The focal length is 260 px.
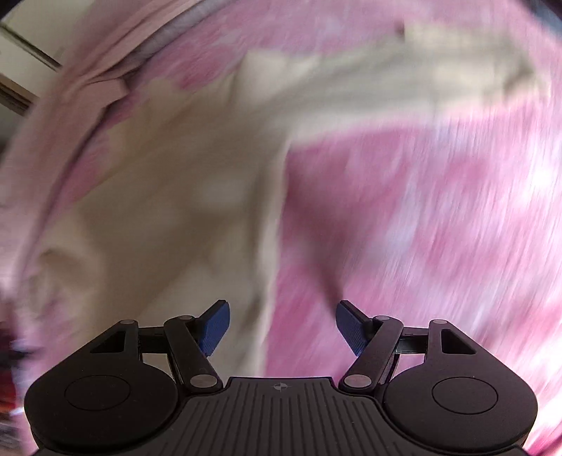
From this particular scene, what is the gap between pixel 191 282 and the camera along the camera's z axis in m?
0.20

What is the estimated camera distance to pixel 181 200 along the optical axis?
0.24 metres

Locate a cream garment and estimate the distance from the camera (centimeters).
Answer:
(168, 196), 25.4 centimeters

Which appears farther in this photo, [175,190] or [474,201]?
[175,190]

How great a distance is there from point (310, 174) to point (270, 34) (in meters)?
0.26

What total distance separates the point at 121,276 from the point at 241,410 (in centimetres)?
26.0

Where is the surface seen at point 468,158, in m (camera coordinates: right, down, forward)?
(0.136, -0.060, 0.144)

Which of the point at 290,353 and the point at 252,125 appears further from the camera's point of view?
the point at 252,125

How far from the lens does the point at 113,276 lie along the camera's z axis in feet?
0.84

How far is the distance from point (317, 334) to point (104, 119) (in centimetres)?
56.8

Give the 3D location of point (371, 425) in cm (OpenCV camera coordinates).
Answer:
(1.9, 3.7, 4.1)

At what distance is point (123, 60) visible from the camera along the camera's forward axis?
1.350 feet

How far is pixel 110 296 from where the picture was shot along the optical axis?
24.9cm

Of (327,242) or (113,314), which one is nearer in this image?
(327,242)

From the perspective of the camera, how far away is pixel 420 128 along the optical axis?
16.5 cm

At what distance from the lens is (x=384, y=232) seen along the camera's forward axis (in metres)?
0.16

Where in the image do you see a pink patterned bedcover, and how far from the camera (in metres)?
[421, 210], 0.151 metres

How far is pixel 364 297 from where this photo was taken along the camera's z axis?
5.93 inches

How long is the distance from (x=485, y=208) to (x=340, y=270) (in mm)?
109
